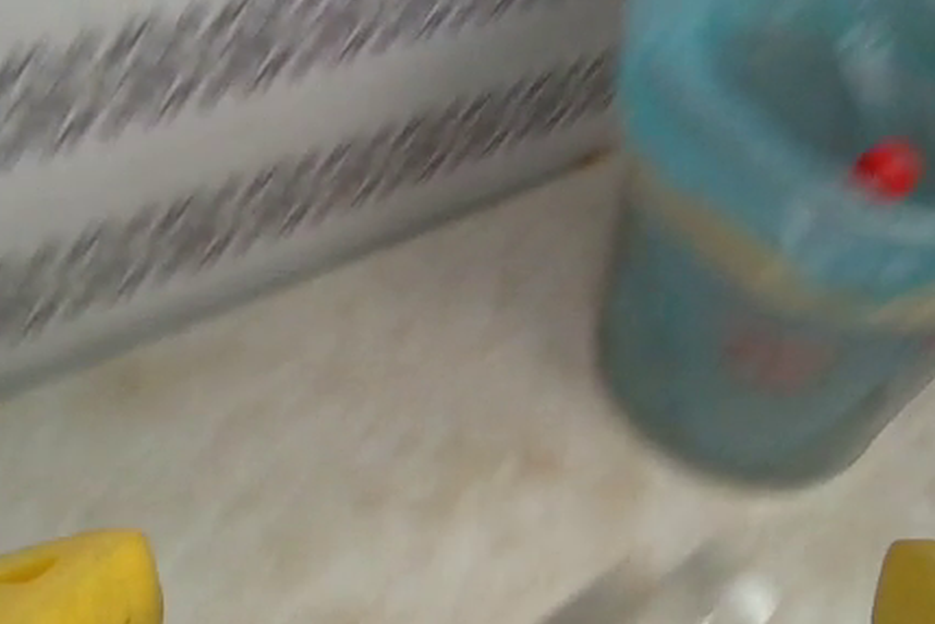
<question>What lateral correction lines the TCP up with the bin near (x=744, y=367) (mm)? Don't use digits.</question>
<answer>one hundred twenty-three millimetres to the right</answer>
